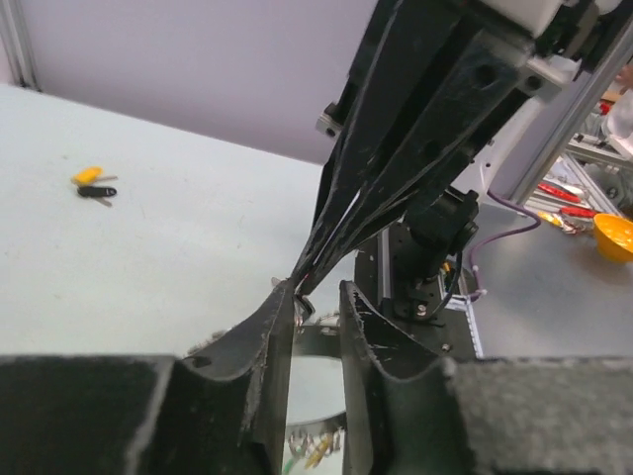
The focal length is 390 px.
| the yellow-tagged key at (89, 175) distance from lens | 56 centimeters |
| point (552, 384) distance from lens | 3 centimeters |
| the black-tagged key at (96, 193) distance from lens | 54 centimeters |
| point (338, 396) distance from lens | 40 centimeters |
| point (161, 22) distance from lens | 69 centimeters |
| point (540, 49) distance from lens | 15 centimeters |
